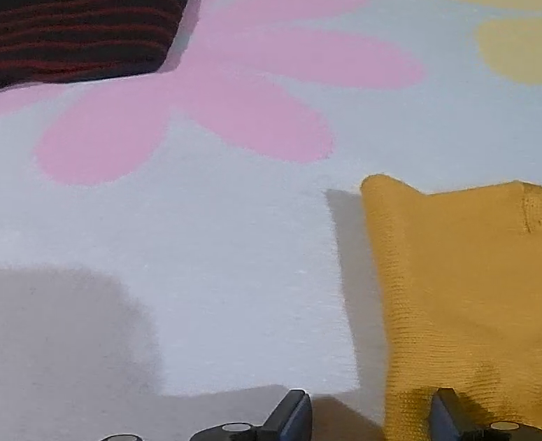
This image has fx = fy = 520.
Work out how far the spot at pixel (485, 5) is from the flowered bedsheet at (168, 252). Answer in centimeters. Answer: 29.3 centimetres
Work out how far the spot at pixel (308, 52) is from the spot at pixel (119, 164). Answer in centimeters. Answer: 12.4 centimetres
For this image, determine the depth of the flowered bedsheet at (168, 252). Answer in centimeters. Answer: 19.4 centimetres
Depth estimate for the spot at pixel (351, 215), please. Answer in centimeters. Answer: 20.4 centimetres
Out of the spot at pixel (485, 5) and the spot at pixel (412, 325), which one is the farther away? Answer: The spot at pixel (485, 5)
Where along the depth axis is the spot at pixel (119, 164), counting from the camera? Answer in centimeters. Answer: 22.6 centimetres
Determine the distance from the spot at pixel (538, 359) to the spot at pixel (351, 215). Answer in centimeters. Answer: 9.2 centimetres
